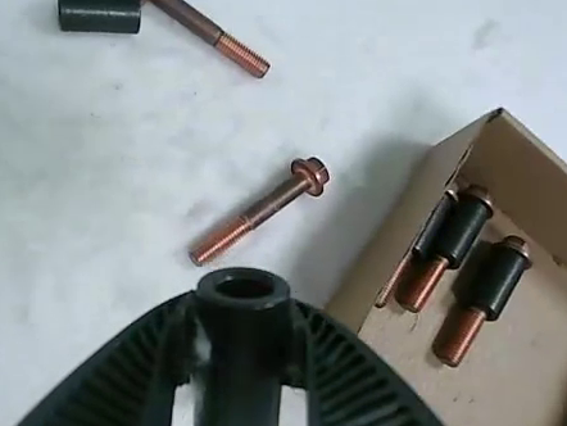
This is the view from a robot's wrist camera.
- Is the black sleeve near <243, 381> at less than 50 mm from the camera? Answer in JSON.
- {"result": false}
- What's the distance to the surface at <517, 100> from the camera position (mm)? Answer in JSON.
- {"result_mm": 332}
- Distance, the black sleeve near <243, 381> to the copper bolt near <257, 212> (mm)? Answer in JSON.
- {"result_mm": 147}
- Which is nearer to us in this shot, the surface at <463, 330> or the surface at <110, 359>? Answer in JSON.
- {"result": "surface at <110, 359>"}
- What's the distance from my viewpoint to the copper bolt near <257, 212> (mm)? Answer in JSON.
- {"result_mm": 256}
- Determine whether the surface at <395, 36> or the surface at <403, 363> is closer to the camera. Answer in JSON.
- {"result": "surface at <403, 363>"}
